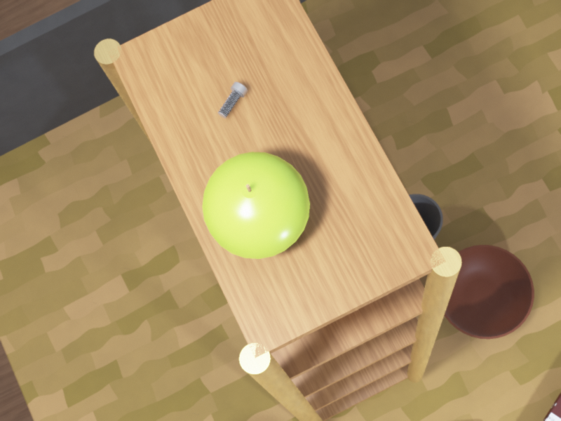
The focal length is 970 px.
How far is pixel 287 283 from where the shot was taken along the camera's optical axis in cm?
69.3

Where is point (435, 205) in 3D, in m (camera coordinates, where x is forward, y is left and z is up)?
(1.281, -0.205, 0.006)

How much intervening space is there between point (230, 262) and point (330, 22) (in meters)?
0.86

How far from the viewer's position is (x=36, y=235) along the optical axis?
1.44 m

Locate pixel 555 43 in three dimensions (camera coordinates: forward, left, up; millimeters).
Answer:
(1440, -410, 249)

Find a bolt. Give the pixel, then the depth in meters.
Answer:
(233,98), 0.728 meters

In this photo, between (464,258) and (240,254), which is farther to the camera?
(464,258)

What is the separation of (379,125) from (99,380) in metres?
0.55

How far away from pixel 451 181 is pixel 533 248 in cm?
14.8

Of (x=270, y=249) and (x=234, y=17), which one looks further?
(x=234, y=17)

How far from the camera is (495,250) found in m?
1.32

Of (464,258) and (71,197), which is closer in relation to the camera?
(464,258)

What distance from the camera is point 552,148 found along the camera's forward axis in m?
1.40

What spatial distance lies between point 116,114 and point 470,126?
0.53 meters

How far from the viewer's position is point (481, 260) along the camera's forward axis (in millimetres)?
1343

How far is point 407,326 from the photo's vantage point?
1.00 metres

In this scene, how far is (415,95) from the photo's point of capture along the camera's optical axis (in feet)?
4.72

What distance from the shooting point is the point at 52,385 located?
4.495ft
